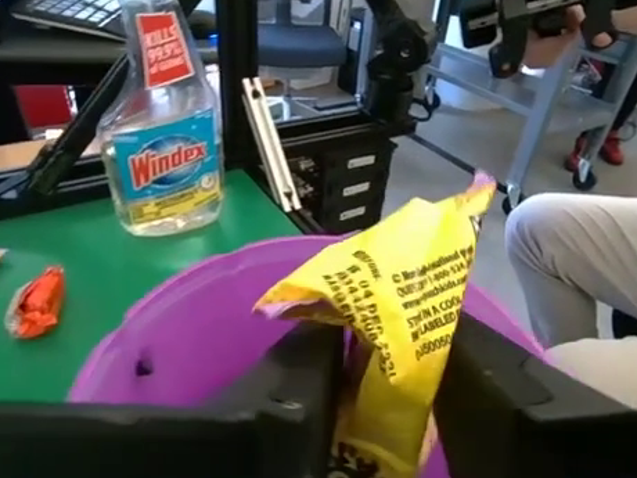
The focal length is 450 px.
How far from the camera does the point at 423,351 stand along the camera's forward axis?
0.076 m

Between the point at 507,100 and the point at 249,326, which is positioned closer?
the point at 249,326

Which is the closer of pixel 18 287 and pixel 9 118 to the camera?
pixel 18 287

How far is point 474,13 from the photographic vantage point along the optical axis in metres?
0.456

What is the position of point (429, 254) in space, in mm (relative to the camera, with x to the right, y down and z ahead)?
(21, 3, 82)

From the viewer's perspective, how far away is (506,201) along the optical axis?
2015 mm

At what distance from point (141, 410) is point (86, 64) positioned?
0.777m

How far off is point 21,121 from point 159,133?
1.675 feet

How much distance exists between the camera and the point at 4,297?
35.5 centimetres

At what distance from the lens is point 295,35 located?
7.431 ft

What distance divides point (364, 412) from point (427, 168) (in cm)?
237.2

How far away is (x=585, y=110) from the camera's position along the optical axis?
6.584ft

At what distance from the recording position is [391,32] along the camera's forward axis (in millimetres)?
567

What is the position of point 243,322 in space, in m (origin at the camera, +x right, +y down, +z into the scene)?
(-0.039, 0.043, 0.233)

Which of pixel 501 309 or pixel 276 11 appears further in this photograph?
pixel 276 11

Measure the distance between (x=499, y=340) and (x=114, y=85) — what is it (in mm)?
441

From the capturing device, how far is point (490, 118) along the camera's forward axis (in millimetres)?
2961

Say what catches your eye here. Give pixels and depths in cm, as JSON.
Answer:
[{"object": "purple bucket", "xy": [176, 333], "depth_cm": 20.1}, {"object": "yellow candy packet", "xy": [399, 299], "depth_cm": 7.7}]
